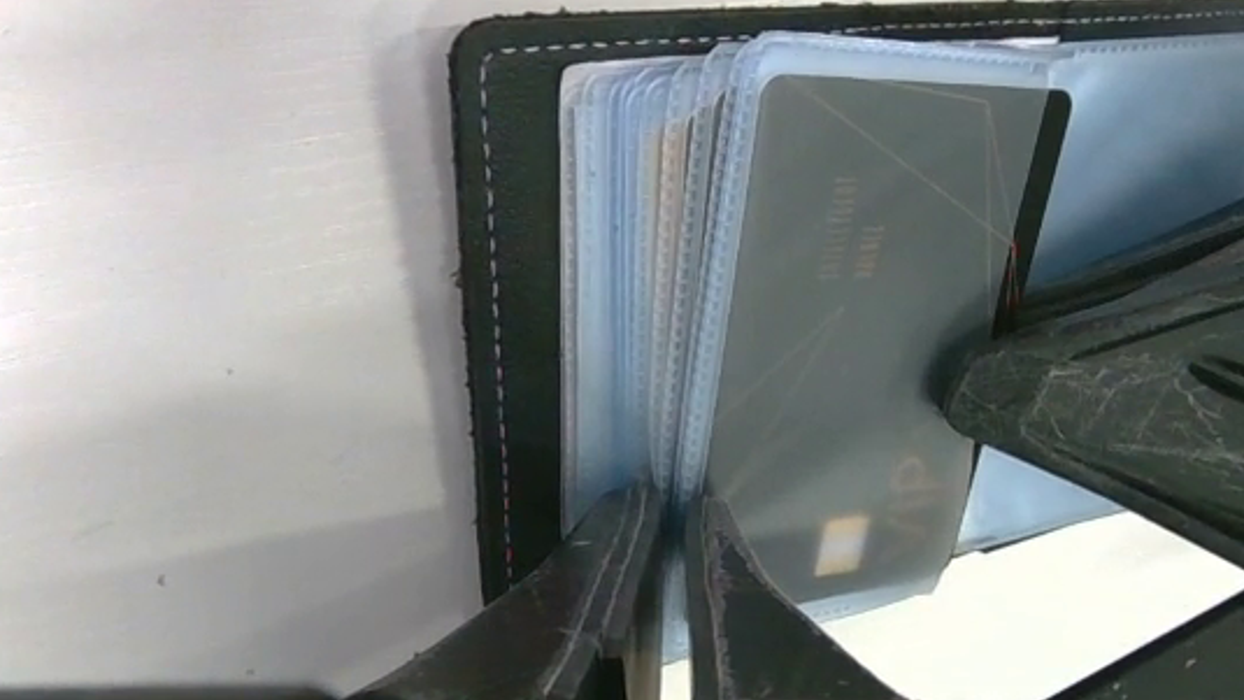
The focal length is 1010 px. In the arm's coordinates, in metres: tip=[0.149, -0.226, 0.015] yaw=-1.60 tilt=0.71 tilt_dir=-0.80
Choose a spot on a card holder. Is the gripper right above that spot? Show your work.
Card holder: at (515, 52)
Spot straight below the gripper: (646, 488)
Gap right in the image ≈ -0.018 m
Gap up in the image ≈ 0.066 m
Image right, in the arm's axes = (cos(yaw), sin(yaw)) = (cos(-1.60), sin(-1.60)) = (-0.029, -1.000)
Image up, in the arm's axes = (-sin(yaw), cos(yaw)) = (1.000, -0.029)
Move = gap right × image right + gap up × image up = -0.018 × (-0.029, -1.000) + 0.066 × (1.000, -0.029) = (0.067, 0.016) m
Goal = tip + move = (0.149, -0.226) + (0.067, 0.016) = (0.216, -0.210) m
Distance to move = √(0.067² + 0.016²) = 0.069 m
Lined up (within 0.02 m)? 0.069 ≥ 0.02, so no
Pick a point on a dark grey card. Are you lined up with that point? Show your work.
Dark grey card: at (898, 173)
Spot straight below the gripper: (646, 488)
Gap right in the image ≈ 0.033 m
Gap up in the image ≈ 0.048 m
Image right, in the arm's axes = (cos(yaw), sin(yaw)) = (cos(-1.60), sin(-1.60)) = (-0.029, -1.000)
Image up, in the arm's axes = (-sin(yaw), cos(yaw)) = (1.000, -0.029)
Move = gap right × image right + gap up × image up = 0.033 × (-0.029, -1.000) + 0.048 × (1.000, -0.029) = (0.047, -0.034) m
Goal = tip + move = (0.149, -0.226) + (0.047, -0.034) = (0.196, -0.260) m
Distance to move = √(0.047² + (-0.034)²) = 0.058 m
Lined up (within 0.02 m)? 0.058 ≥ 0.02, so no
